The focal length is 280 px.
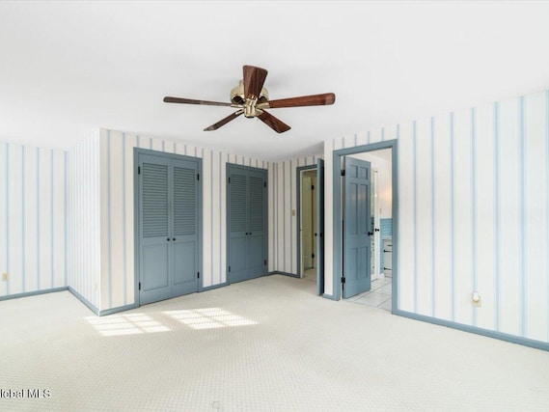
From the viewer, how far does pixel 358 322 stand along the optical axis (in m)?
3.21

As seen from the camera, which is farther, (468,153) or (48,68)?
(468,153)

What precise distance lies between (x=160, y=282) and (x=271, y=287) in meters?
1.82

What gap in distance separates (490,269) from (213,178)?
383 cm

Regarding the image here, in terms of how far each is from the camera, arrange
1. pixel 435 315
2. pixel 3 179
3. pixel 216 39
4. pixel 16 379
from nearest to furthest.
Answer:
1. pixel 216 39
2. pixel 16 379
3. pixel 435 315
4. pixel 3 179

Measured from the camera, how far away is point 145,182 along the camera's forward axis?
3774 mm

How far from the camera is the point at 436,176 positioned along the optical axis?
3.16 meters

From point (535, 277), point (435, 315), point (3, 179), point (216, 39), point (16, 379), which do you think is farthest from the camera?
point (3, 179)

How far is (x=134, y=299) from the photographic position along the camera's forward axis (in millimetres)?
3625

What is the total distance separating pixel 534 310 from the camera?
2640mm

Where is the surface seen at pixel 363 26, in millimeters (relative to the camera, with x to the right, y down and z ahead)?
(515, -1048, 1642)

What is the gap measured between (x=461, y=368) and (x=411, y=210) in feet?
5.34

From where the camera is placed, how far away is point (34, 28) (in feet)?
5.02

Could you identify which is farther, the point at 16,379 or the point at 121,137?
the point at 121,137

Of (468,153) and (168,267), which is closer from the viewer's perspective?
(468,153)

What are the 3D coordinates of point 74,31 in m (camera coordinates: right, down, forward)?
(-1.17, -1.03, 1.57)

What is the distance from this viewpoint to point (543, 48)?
194 cm

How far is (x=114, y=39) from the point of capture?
165 centimetres

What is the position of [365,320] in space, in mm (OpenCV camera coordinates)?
(1047, 1334, 3270)

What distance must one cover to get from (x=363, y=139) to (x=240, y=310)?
2.76m

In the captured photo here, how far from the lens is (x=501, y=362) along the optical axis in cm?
240

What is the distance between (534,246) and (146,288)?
4370 mm

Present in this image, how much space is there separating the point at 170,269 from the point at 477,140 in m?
4.11
